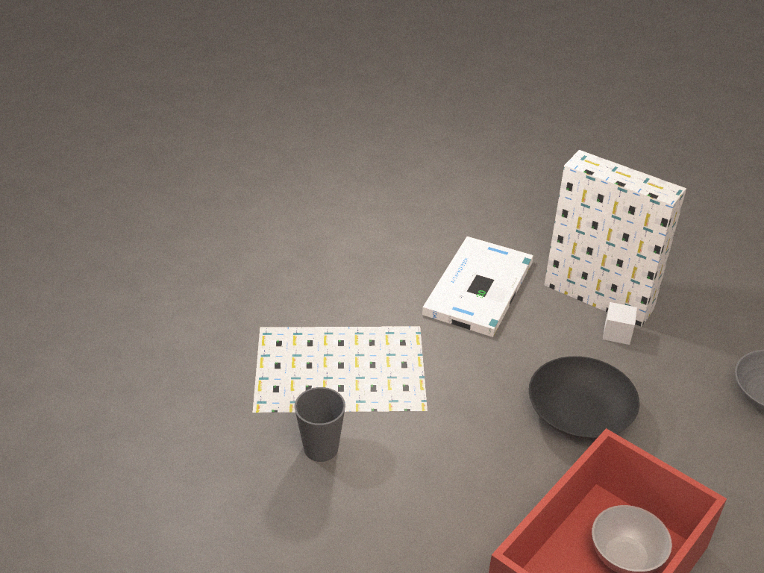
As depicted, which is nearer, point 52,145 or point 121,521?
point 121,521

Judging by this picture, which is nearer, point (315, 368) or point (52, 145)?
point (315, 368)

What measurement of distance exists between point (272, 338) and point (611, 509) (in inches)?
26.83

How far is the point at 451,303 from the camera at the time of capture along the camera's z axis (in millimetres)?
1906

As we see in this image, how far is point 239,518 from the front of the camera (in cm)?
155.5

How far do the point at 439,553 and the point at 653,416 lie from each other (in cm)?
46.8

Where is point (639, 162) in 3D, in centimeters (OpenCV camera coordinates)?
(58.7, -28.4, 231.5)

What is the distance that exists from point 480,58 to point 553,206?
0.657 metres

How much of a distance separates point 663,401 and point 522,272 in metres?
0.382

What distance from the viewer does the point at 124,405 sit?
172.4 cm

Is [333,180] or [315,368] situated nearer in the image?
[315,368]

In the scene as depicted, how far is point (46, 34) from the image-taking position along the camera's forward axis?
271.5 centimetres

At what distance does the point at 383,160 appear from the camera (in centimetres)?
230.0

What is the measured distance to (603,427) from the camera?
5.584ft

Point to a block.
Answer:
[619, 323]

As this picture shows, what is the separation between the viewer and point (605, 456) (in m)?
1.567

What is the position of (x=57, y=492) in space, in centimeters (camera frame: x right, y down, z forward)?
(-50.7, 32.1, 158.5)

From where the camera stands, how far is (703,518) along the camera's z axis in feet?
4.685
